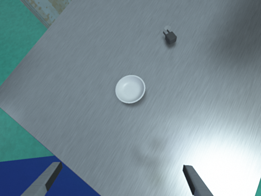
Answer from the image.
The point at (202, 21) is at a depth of 0.385 m.
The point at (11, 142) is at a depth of 1.409 m.
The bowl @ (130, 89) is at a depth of 0.356 m.
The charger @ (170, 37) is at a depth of 0.366 m.
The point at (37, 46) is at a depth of 0.489 m.
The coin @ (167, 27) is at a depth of 0.400 m.
